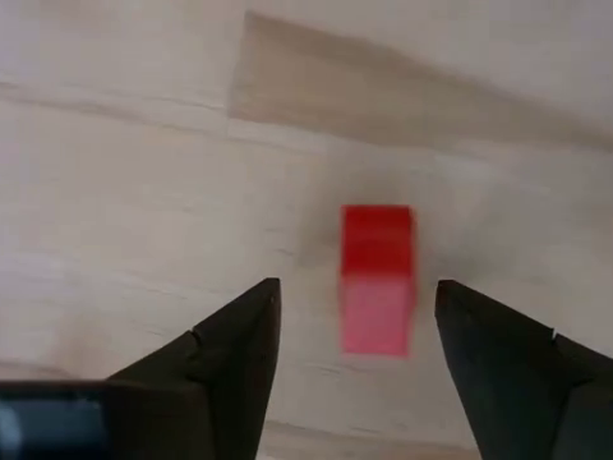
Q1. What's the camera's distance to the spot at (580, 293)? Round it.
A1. Somewhere near 0.11 meters.

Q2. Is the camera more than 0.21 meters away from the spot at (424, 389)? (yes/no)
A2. No.

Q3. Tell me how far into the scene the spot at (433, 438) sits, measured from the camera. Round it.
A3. It's roughly 0.12 meters from the lens.

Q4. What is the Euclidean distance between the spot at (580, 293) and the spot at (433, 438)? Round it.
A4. About 0.06 meters.

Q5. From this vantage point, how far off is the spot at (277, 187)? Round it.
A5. The spot at (277, 187) sits about 0.12 meters away.

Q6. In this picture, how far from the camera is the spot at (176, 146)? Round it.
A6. It's 0.13 meters away.

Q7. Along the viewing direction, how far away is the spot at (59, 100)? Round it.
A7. About 0.13 meters.

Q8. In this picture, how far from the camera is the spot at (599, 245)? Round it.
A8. The depth is 0.11 meters.

